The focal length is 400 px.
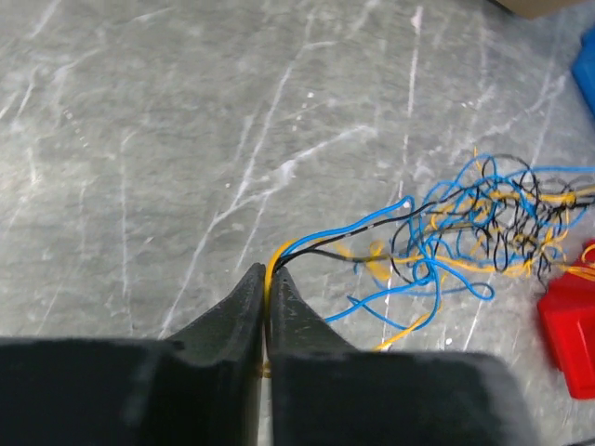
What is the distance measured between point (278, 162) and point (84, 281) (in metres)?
0.148

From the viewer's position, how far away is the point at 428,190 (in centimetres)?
36.7

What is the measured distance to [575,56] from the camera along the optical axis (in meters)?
0.485

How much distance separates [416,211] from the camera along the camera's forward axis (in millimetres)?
359

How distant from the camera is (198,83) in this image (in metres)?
0.259

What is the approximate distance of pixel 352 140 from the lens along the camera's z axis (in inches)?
12.71

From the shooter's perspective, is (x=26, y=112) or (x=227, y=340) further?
(x=26, y=112)

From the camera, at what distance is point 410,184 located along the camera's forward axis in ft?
1.168

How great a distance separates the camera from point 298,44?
0.971 feet

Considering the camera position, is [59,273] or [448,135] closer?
[59,273]

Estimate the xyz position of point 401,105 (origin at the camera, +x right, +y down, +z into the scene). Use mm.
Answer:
(89, -101, 348)

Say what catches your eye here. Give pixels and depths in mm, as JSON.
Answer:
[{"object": "knot", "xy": [489, 209], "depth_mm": 408}]

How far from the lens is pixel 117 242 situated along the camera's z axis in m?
0.238

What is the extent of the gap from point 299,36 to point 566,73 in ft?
1.199

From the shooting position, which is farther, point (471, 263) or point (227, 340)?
point (471, 263)

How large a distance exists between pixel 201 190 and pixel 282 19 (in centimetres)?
13.8

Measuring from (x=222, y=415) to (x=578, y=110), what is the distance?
584 mm

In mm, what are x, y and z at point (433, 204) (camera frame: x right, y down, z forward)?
(124, -17, 371)
